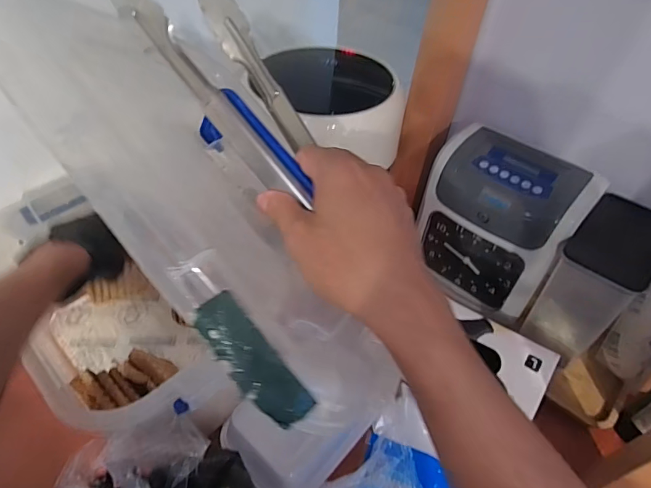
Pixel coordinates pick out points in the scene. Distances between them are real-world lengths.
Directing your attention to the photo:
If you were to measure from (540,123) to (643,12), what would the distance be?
0.146 metres

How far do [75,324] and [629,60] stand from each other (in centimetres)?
75.8

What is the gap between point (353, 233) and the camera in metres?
0.232

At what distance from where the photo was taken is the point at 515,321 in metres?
0.610

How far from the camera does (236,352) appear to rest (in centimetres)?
20.1

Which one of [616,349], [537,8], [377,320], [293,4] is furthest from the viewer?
[293,4]

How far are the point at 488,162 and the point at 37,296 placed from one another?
1.666ft

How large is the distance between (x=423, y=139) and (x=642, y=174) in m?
0.262

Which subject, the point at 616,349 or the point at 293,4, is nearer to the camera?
the point at 616,349

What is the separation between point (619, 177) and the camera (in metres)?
0.533

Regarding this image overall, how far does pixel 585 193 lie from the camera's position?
1.651 feet

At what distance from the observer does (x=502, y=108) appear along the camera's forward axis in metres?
0.579

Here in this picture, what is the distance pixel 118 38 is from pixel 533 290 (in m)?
0.536

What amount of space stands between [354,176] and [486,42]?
420 mm

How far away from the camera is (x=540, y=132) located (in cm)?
56.4

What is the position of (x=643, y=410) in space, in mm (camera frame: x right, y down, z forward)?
(358, 187, 502)

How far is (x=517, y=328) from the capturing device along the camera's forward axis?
1.998 ft

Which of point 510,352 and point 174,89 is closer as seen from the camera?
point 174,89

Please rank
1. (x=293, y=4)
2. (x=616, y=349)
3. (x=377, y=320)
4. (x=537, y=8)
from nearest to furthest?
(x=377, y=320), (x=537, y=8), (x=616, y=349), (x=293, y=4)

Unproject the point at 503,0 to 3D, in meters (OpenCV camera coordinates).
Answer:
(0.209, -0.287, 0.517)

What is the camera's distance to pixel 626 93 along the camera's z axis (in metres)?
0.489

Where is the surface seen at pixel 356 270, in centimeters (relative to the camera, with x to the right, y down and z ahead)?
(1.6, 1.4, 23.0)

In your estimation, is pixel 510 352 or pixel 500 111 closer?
pixel 510 352
